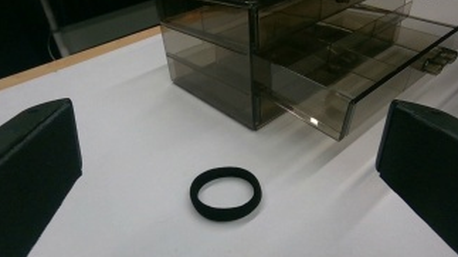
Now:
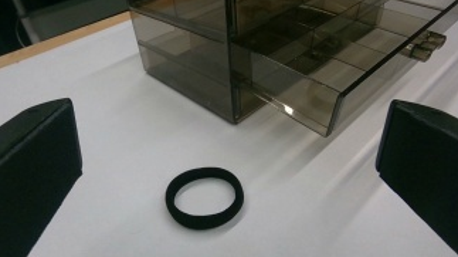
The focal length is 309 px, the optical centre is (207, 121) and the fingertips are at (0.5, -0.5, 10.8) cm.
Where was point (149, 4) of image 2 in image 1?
[179, 20]
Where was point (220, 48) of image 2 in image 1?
[243, 60]
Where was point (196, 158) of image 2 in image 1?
[217, 159]
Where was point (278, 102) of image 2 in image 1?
[298, 111]
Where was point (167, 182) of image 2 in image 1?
[191, 180]
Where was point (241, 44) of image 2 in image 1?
[262, 56]
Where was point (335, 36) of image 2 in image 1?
[351, 51]
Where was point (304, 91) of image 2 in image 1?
[322, 101]
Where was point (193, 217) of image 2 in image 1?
[215, 210]
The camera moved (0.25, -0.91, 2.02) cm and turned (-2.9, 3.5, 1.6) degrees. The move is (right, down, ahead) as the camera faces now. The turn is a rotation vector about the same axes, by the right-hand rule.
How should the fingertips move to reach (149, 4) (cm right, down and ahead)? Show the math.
Same point in image 1: (179, 20)
Lens distortion: small
With the camera's turn undone = (179, 20) rotated by (2.9, -3.5, -1.6) degrees = (156, 3)
Disparity in x = 156 - 149 = 7 px, too small to triangulate
Depth ≈ 25.2 cm
Right of the camera = (x - centre x) * depth / focal length = (149 - 207) * 25.2 / 309 = -4.7 cm
Down from the camera = (y - centre y) * depth / focal length = (4 - 121) * 25.2 / 309 = -9.5 cm
From the fingertips = (right, down, depth) - fingertips = (-4.7, -9.5, 25.2) - (0.5, -0.5, 10.8) = (-5.2, -9.0, 14.4) cm
Between the fingers? no
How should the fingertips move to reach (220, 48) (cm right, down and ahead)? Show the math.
Same point in image 1: (243, 60)
Lens distortion: small
With the camera's turn undone = (243, 60) rotated by (2.9, -3.5, -1.6) degrees = (222, 43)
Disparity in y = 43 - 48 = -5 px, too small to triangulate
Depth ≈ 20.9 cm
Right of the camera = (x - centre x) * depth / focal length = (220 - 207) * 20.9 / 309 = 0.9 cm
Down from the camera = (y - centre y) * depth / focal length = (48 - 121) * 20.9 / 309 = -4.9 cm
From the fingertips = (right, down, depth) - fingertips = (0.9, -4.9, 20.9) - (0.5, -0.5, 10.8) = (0.4, -4.4, 10.1) cm
Between the fingers? no
